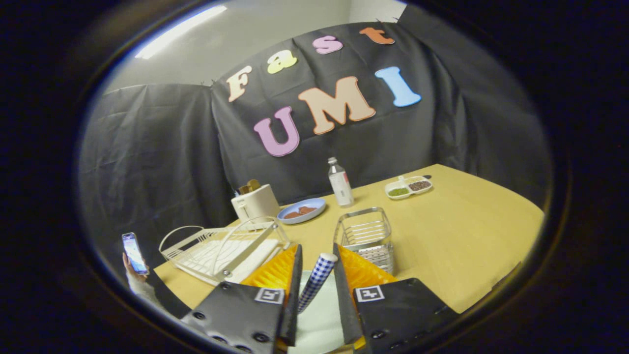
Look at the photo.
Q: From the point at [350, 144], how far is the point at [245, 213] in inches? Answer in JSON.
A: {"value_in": 25.1}
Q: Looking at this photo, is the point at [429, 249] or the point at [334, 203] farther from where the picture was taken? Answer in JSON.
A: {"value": "point at [334, 203]"}
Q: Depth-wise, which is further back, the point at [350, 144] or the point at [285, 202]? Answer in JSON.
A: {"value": "point at [285, 202]"}
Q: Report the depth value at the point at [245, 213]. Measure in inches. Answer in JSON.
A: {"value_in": 22.3}
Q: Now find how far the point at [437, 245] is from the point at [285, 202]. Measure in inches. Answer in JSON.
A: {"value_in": 37.0}
